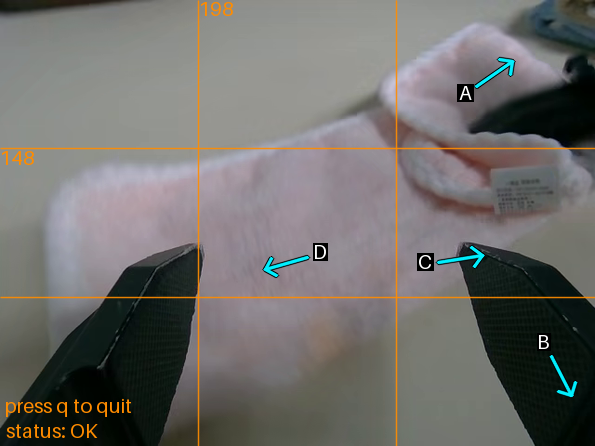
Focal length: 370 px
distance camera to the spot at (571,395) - 6.0 centimeters.
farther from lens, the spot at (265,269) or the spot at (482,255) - The spot at (265,269).
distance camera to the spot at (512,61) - 23.7 centimeters.
